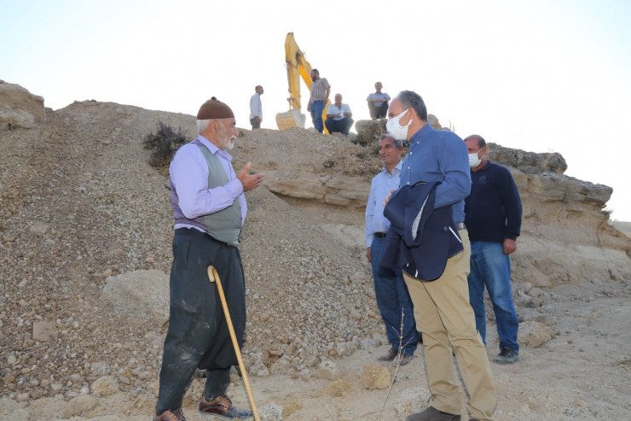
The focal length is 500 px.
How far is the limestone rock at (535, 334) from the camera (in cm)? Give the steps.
Edge pixels: (518, 334), (552, 334)
Actual span ≈ 37.9 cm
Apparent span = 552 - 518 = 34 px
Depth = focal length × actual span / apparent span = 500 × 37.9 / 34 = 557.4 cm
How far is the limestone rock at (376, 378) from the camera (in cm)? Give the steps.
Edge pixels: (362, 377), (391, 377)
Actual span ≈ 23.6 cm
Apparent span = 391 - 362 = 29 px
Depth = focal length × actual span / apparent span = 500 × 23.6 / 29 = 406.9 cm
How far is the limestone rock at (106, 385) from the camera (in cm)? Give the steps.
Edge pixels: (90, 385), (118, 385)
Actual span ≈ 23.2 cm
Apparent span = 118 - 90 = 28 px
Depth = focal length × actual span / apparent span = 500 × 23.2 / 28 = 414.3 cm
